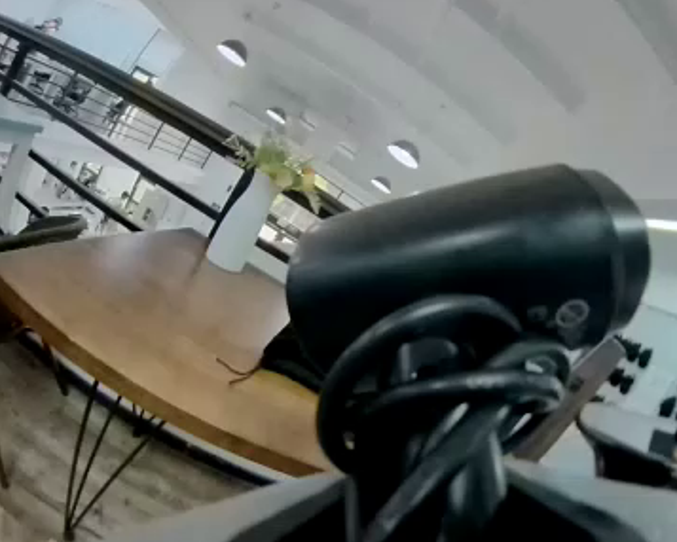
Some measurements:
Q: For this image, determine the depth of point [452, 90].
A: The depth is 362.6 cm.
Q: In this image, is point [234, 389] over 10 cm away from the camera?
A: Yes
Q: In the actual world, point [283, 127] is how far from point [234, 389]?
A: 646.2 cm or so.
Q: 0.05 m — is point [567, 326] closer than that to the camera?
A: No
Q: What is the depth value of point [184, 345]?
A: Approximately 38.8 cm.
